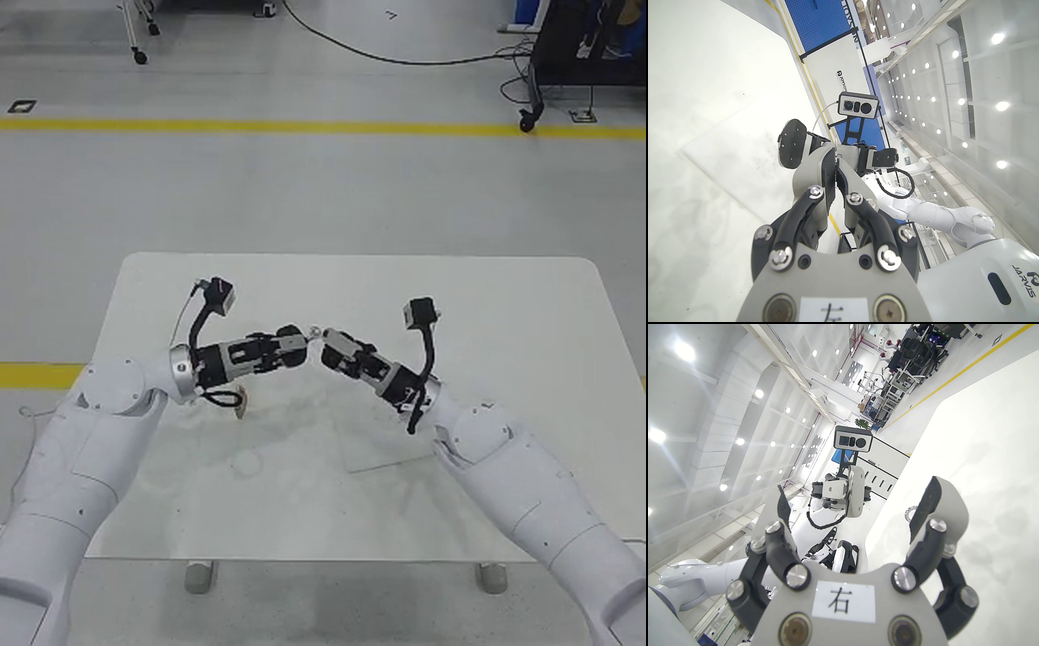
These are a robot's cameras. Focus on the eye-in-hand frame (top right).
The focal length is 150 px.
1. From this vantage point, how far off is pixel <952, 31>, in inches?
137.0 in
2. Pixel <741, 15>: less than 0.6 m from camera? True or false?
true
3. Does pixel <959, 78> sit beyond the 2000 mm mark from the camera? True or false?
true
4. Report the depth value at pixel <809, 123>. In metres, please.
0.602 m
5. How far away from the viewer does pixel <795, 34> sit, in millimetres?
2540 mm
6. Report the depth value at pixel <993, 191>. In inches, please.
153.9 in
